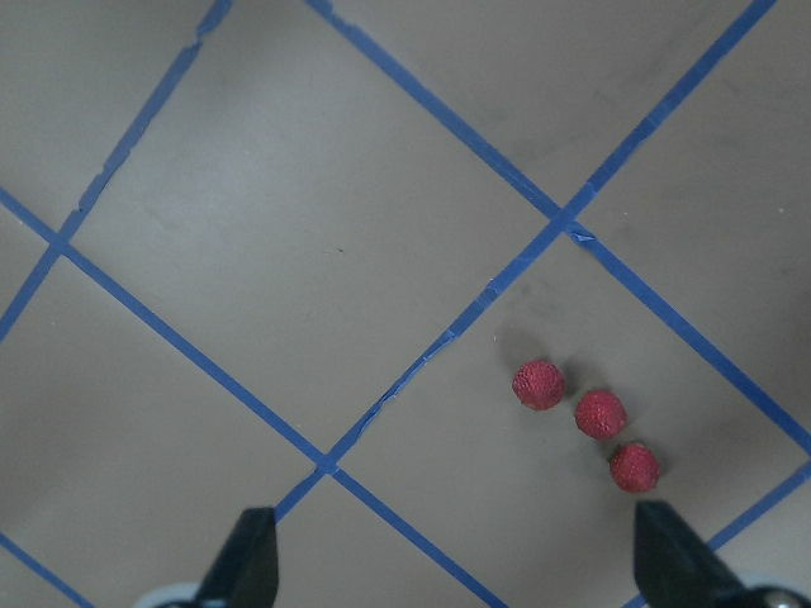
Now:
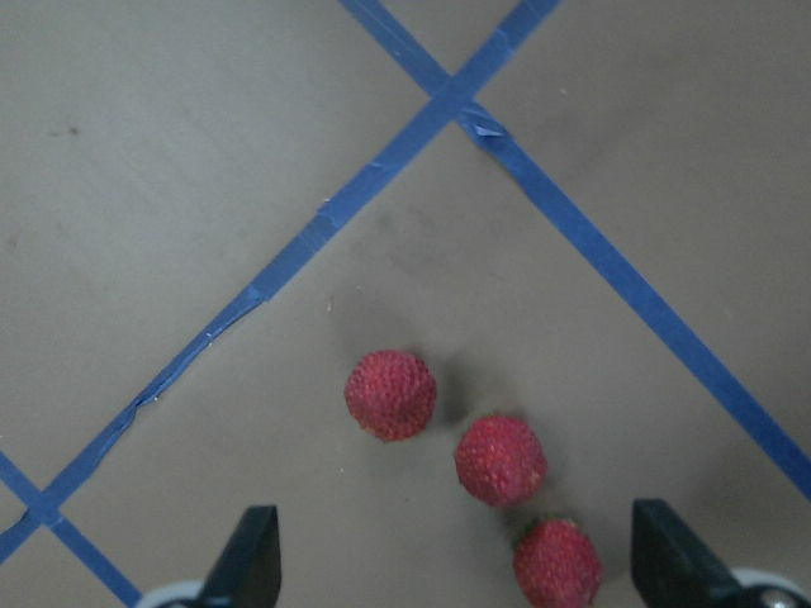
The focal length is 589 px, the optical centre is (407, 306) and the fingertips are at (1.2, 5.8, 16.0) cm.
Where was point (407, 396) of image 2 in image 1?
[553, 386]
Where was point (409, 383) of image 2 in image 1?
[552, 379]
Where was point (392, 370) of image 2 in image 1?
[542, 373]
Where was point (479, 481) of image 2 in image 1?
[593, 428]
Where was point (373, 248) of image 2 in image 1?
[519, 304]
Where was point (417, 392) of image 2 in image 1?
[556, 383]
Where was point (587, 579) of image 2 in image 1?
[652, 473]
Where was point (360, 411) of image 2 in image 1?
[525, 396]
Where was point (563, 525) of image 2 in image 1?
[637, 446]
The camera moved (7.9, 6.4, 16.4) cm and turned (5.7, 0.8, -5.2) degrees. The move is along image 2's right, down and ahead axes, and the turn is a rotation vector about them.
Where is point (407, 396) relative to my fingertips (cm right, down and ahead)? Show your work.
In image 1: (553, 386)
Lens distortion: small
Corrected for the turn = (553, 386) rotated by (-5.7, -0.8, 5.2) degrees = (536, 459)
Disparity in x = 536 − 407 = 129 px
Pixels from centre = 536 − 407 = 129 px
Depth = (focal length × move right − pixels from centre × move ahead) / disparity = (589 × 7.9 − 129 × 16.4) / 129 = (4653.1 − 2115.6) / 129 = 2537.5 / 129 = 19.7 cm
Right of the camera = (x − centre x) × depth / focal length = (407 − 407) × 19.7 / 589 = 0.0 cm
Down from the camera = (y − centre y) × depth / focal length = (396 − 306) × 19.7 / 589 = 3.0 cm
Offset = (right, down, depth) − fingertips = (0.0, 3.0, 19.7) − (1.2, 5.8, 16.0) = (-1.2, -2.8, 3.7) cm
Would closing now pinch that exact spot? no
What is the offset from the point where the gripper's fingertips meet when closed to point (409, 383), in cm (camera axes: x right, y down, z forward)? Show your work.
In image 1: (552, 379)
Lens distortion: small
Corrected for the turn = (552, 379) rotated by (-5.7, -0.8, 5.2) degrees = (536, 452)
Disparity in x = 536 − 409 = 127 px
Pixels from centre = 536 − 407 = 129 px
Depth = (focal length × move right − pixels from centre × move ahead) / disparity = (589 × 7.9 − 129 × 16.4) / 127 = (4653.1 − 2115.6) / 127 = 2537.5 / 127 = 20.0 cm
Right of the camera = (x − centre x) × depth / focal length = (409 − 407) × 20.0 / 589 = 0.1 cm
Down from the camera = (y − centre y) × depth / focal length = (383 − 306) × 20.0 / 589 = 2.6 cm
Offset = (right, down, depth) − fingertips = (0.1, 2.6, 20.0) − (1.2, 5.8, 16.0) = (-1.1, -3.2, 4.0) cm
Would closing now pinch that exact spot? no
